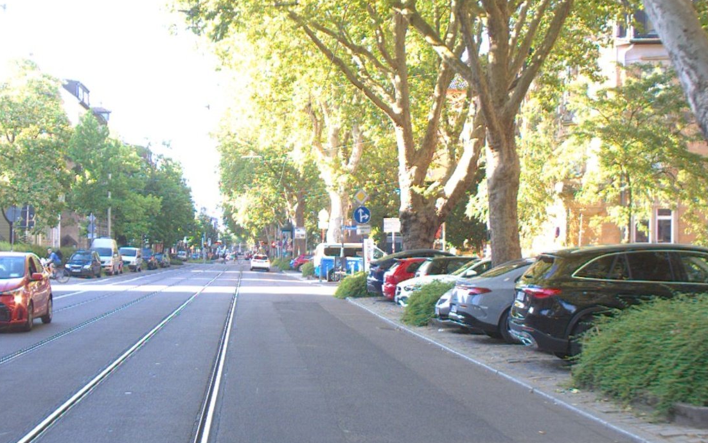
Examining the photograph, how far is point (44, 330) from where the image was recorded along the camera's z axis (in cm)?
2004

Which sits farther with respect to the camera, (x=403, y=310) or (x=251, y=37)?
(x=251, y=37)

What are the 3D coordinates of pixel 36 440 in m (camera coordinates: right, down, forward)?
(-2.64, 1.74, 8.44)

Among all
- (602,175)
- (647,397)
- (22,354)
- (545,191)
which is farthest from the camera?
(545,191)

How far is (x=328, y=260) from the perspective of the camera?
5735 centimetres

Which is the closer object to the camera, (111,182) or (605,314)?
(605,314)

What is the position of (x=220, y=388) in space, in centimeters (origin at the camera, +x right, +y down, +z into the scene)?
(-156, 187, 1202)

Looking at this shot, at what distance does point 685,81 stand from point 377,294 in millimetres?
23805

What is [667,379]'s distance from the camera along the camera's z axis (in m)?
10.5

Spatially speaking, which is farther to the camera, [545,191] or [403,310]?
[545,191]

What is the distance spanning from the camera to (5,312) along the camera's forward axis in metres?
19.3

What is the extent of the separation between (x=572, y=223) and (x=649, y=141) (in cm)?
1036

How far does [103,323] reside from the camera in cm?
2215

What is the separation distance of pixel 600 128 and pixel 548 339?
30067 mm

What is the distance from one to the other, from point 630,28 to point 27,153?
38.6 m

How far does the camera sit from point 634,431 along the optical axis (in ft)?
32.3

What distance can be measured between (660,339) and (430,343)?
342 inches

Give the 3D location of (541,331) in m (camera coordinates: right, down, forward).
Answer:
(2.50, 1.41, 14.12)

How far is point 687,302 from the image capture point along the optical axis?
12.6 m

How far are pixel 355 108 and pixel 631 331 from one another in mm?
54076

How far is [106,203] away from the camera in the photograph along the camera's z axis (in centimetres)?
6646

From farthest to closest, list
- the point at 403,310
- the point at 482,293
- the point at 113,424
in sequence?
the point at 403,310 → the point at 482,293 → the point at 113,424

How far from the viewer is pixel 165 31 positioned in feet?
111
